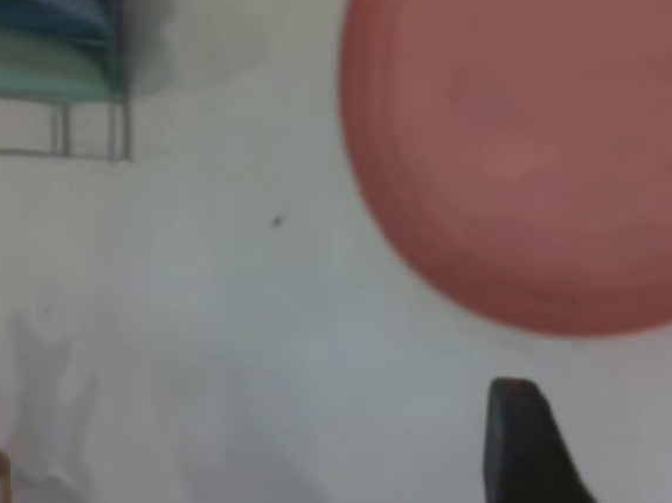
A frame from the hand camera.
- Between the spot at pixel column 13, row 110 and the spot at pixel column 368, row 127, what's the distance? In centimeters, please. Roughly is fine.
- roughly 40cm
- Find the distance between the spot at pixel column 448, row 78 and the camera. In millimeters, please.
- roughly 298mm
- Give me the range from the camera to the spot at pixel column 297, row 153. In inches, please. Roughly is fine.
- roughly 14in
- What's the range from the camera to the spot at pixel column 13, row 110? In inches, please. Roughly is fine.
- roughly 24in
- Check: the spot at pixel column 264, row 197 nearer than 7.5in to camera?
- no
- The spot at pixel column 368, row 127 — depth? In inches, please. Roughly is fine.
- roughly 13in
